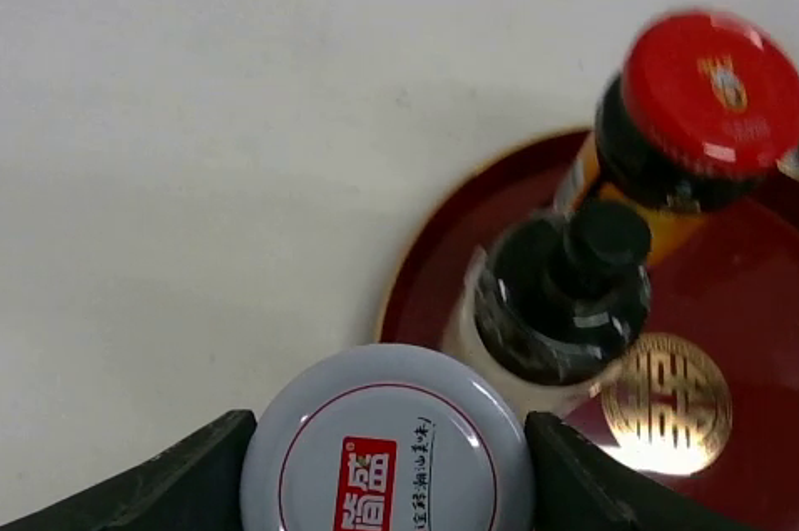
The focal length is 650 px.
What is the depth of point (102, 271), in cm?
31.4
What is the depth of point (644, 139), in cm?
22.1
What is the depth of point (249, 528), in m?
0.129
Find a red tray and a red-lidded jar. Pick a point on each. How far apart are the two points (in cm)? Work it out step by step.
Red tray: pixel (784, 394), depth ~ 33.8 cm
Red-lidded jar: pixel (702, 111), depth ~ 21.5 cm
Offset in the image plane ~ 14.2 cm
Depth offset = 33.8 - 21.5 = 12.3 cm
Distance = sqrt(offset in the image plane**2 + depth offset**2) = sqrt(14.2**2 + 12.3**2) = 18.8 cm
